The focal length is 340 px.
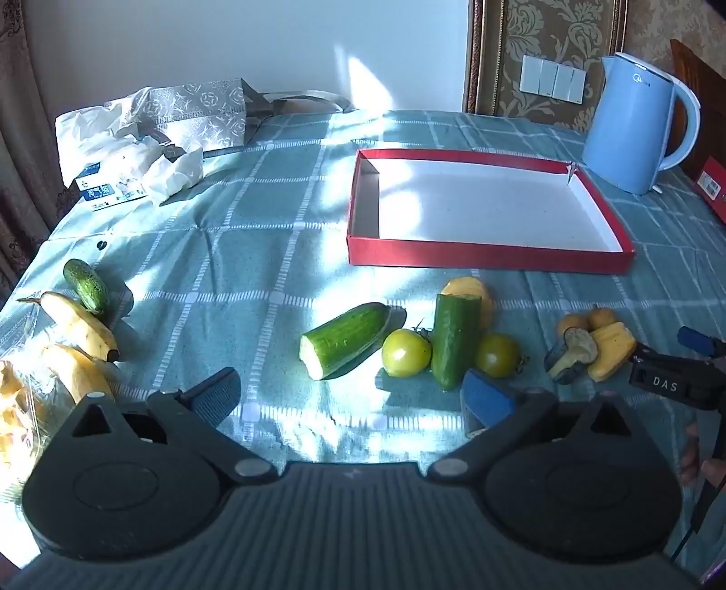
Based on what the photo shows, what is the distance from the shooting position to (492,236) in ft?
1.10

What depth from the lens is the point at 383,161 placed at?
421 mm

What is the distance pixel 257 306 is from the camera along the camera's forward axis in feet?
0.93

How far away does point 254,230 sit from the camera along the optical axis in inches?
14.07

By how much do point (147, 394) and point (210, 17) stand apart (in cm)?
81.5

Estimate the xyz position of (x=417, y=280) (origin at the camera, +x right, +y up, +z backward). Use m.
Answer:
(0.060, 0.007, -0.304)

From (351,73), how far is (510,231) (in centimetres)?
58.8

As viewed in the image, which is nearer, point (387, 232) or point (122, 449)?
point (122, 449)

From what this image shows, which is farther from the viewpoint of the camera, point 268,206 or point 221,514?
point 268,206

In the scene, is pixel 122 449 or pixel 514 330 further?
pixel 514 330

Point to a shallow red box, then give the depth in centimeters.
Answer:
(490,258), 29.1 centimeters

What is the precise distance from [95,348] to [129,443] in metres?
0.24

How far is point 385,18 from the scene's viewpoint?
56.7 cm

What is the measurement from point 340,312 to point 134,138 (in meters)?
0.43

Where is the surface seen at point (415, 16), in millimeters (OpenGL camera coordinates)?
(139, 593, -553)

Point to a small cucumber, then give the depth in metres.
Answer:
[85,285], 0.278 metres

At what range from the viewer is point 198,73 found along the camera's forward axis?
0.67m

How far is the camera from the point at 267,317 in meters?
0.28

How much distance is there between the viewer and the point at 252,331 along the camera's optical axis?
10.50 inches
